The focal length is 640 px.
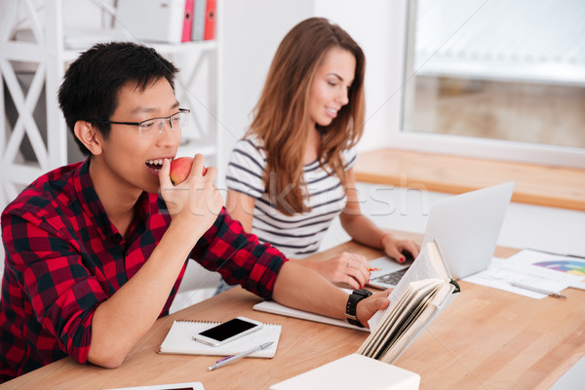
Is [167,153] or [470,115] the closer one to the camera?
[167,153]

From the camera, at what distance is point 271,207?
1877 mm

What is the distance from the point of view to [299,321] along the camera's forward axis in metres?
1.27

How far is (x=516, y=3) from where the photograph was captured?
2.77m

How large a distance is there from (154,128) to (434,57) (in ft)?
7.00

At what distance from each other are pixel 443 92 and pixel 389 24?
42 centimetres

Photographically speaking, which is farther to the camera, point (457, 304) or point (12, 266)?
point (457, 304)

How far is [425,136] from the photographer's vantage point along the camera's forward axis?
3100 millimetres

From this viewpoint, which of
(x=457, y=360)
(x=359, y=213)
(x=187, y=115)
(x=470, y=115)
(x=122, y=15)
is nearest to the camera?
(x=457, y=360)

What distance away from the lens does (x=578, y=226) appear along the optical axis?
7.70 feet

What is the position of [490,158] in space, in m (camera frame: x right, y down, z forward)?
(0.91, -0.17, 2.93)

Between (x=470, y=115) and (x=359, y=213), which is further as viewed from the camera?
(x=470, y=115)

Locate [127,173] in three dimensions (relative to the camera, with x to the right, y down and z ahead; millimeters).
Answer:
(-316, -42, 1215)

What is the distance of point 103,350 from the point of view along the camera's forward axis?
1.02m

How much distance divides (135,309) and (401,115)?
7.69 feet

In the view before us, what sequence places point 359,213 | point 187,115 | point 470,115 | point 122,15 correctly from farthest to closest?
point 470,115
point 122,15
point 359,213
point 187,115

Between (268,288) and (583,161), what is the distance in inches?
75.7

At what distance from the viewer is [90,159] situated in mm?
1268

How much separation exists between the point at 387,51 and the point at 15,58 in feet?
5.69

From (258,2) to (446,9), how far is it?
892mm

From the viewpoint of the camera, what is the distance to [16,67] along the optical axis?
2.21 m

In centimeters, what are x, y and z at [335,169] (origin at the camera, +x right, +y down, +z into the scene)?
(14, -8, 198)

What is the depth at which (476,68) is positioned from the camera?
295 centimetres
